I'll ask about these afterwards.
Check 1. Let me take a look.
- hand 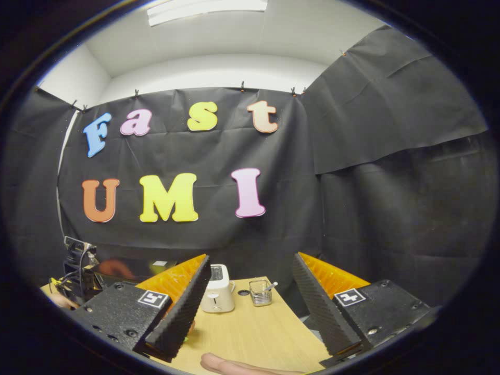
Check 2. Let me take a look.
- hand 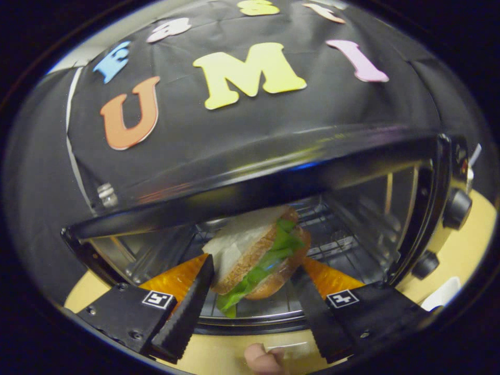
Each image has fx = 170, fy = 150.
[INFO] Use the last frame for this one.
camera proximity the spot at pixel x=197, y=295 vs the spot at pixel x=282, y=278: the spot at pixel x=197, y=295
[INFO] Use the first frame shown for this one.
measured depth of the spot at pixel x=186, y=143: 90.7 cm
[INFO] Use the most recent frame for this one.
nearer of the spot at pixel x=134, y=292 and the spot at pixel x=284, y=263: the spot at pixel x=134, y=292
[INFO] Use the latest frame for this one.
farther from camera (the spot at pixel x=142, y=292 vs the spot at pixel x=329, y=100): the spot at pixel x=329, y=100
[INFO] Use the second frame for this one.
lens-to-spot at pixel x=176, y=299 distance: 7.1 cm
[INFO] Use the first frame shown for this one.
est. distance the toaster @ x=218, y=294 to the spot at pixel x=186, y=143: 87.7 cm
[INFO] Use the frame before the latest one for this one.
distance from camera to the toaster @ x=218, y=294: 45.2 cm
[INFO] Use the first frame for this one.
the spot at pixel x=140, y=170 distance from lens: 82.6 cm
